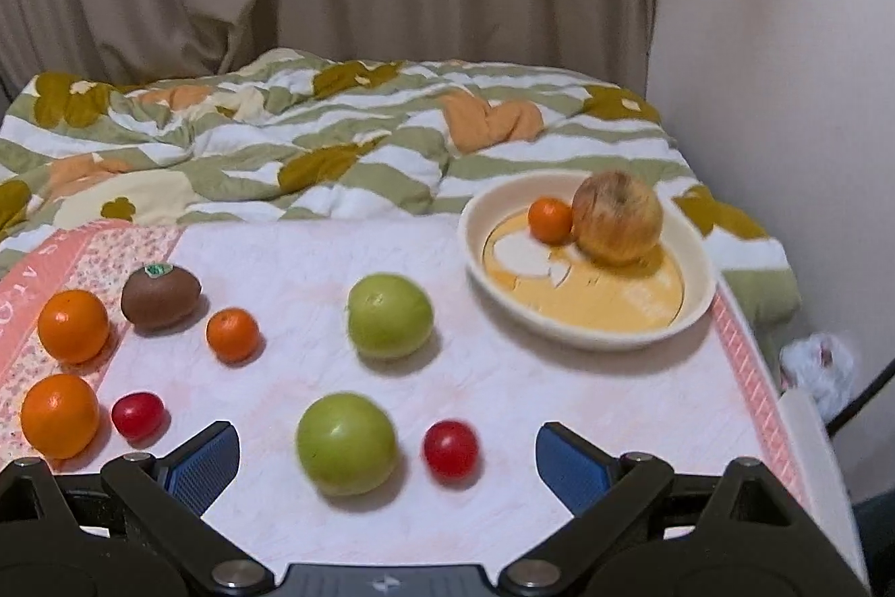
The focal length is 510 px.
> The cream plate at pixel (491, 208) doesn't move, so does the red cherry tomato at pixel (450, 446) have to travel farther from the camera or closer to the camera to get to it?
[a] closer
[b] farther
[b]
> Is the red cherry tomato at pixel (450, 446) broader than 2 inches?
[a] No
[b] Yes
[a]
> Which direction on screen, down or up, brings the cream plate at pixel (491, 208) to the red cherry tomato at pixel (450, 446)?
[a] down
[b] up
[a]
